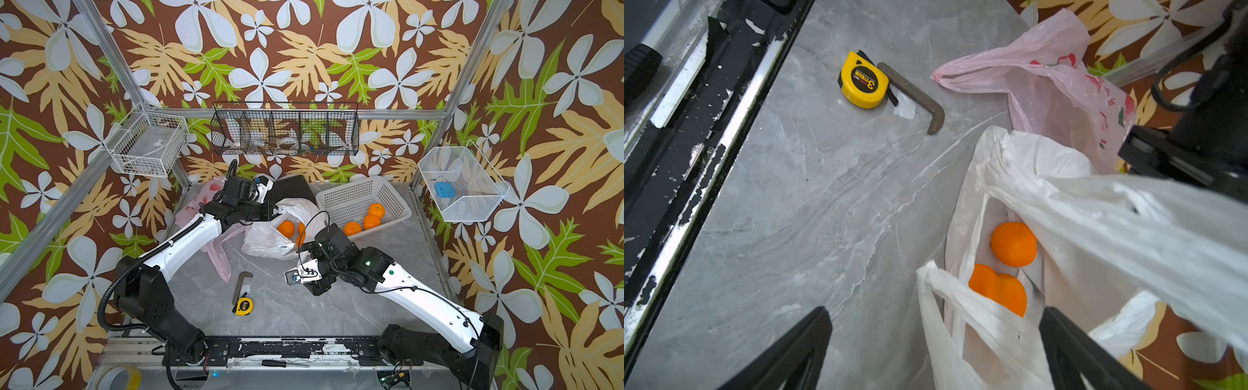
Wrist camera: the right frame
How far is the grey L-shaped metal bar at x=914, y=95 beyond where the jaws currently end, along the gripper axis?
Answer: 31.2 cm.
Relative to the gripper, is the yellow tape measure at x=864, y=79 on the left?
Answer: Yep.
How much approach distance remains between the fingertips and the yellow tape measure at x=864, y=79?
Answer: 25.6 cm.
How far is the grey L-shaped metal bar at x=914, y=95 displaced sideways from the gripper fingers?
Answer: 3.5 cm left.
